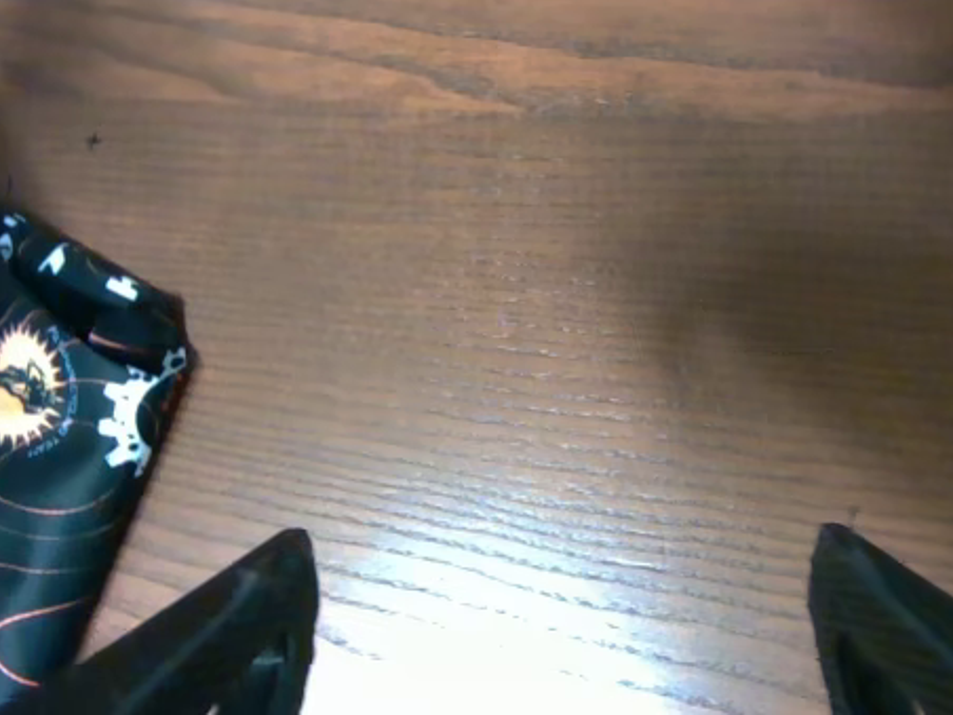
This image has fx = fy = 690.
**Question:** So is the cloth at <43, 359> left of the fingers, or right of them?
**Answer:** left

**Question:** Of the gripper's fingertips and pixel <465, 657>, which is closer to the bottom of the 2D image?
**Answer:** Pixel <465, 657> is closer to the bottom edge than the gripper's fingertips.

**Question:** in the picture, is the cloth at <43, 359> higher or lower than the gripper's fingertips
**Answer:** The cloth at <43, 359> is higher in the picture.

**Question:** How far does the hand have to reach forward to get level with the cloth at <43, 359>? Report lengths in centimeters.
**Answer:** 12.7 cm in the pointing direction.

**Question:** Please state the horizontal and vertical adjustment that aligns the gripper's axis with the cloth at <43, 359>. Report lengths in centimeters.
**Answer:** Move 17.1 cm to the left and 3.0 cm down.

